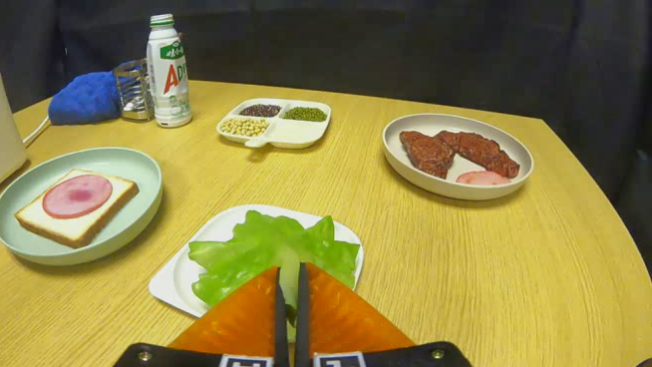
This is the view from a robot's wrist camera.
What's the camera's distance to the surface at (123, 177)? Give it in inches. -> The camera is 12.9 in from the surface at (123, 177).
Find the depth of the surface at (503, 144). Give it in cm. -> 40.7 cm, roughly.
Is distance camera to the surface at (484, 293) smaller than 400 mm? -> Yes.
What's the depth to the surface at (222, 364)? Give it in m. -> The camera is 0.068 m from the surface at (222, 364).
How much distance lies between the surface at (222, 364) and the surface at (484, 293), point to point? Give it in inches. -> My estimate is 8.6 in.
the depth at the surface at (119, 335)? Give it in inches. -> Roughly 6.7 in from the viewpoint.
